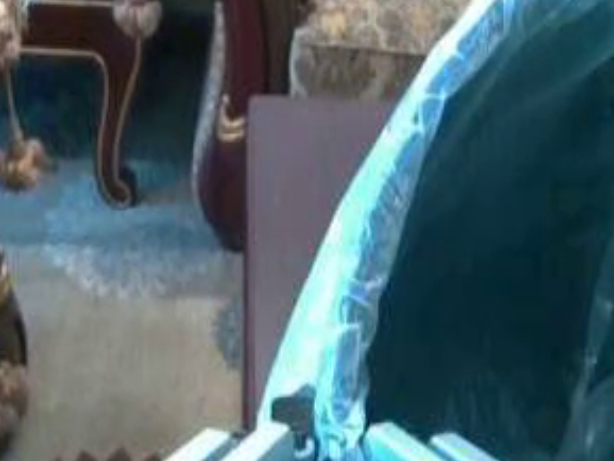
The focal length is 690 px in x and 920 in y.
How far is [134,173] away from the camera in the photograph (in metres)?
1.67

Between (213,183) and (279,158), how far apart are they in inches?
24.89

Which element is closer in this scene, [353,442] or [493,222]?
[353,442]

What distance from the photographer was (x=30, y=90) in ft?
5.16

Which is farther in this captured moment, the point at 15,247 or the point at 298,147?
the point at 15,247

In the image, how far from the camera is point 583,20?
220mm

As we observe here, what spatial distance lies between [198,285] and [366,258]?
1371 mm

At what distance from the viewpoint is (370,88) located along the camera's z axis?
4.608ft

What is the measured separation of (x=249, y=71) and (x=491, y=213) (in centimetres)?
118.8

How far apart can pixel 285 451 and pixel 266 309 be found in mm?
561

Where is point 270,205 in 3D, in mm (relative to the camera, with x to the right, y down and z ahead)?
(-45, -25, 838)

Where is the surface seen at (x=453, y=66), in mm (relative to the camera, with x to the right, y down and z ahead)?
(40, -34, 187)

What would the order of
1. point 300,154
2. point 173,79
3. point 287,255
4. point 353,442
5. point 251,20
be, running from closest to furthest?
point 353,442 → point 287,255 → point 300,154 → point 251,20 → point 173,79

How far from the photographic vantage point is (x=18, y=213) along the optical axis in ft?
5.29

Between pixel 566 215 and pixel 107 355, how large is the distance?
1.20 meters

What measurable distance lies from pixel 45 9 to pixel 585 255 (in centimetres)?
137.2

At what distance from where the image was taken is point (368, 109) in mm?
1022

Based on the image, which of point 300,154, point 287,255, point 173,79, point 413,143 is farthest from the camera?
point 173,79

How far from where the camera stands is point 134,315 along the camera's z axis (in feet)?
4.71

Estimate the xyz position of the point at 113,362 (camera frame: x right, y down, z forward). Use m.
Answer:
(-0.379, 0.191, 1.349)

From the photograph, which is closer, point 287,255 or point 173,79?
point 287,255

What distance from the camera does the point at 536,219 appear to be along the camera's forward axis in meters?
0.28

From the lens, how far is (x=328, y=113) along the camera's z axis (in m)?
1.01
